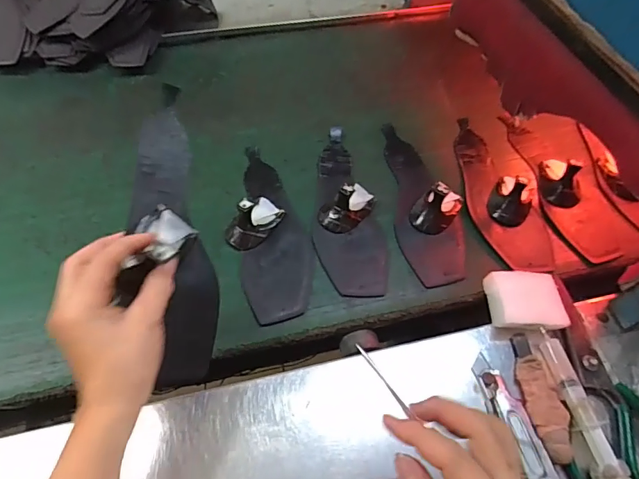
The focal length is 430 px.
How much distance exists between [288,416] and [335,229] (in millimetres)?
225

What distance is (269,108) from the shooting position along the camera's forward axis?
0.656 metres

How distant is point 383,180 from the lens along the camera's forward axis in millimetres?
578

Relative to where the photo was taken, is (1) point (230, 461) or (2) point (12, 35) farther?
(2) point (12, 35)

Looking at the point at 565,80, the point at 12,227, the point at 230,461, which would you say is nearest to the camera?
the point at 230,461

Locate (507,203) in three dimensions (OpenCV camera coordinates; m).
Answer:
(0.235, -0.045, 0.539)

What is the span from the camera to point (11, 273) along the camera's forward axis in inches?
19.14

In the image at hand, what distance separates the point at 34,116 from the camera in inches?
25.32

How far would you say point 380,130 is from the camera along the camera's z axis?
0.633 meters

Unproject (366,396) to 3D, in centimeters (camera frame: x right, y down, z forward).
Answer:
(4.4, 14.6, 40.1)

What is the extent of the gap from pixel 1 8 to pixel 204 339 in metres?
0.680

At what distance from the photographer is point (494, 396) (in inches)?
15.65

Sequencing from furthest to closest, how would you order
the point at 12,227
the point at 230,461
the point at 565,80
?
the point at 12,227 > the point at 565,80 > the point at 230,461

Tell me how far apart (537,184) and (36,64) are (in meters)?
0.782

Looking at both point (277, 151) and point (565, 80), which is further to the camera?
point (277, 151)

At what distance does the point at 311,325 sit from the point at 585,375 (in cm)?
27.0

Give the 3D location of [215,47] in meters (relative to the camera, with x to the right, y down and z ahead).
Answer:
(-0.179, -0.332, 0.746)

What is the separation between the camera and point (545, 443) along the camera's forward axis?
373 mm

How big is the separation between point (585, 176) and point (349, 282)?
36.9 cm

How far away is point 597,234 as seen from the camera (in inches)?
20.84

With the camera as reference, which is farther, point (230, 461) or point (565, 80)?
point (565, 80)

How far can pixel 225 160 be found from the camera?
595 millimetres

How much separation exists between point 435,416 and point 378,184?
0.341 metres
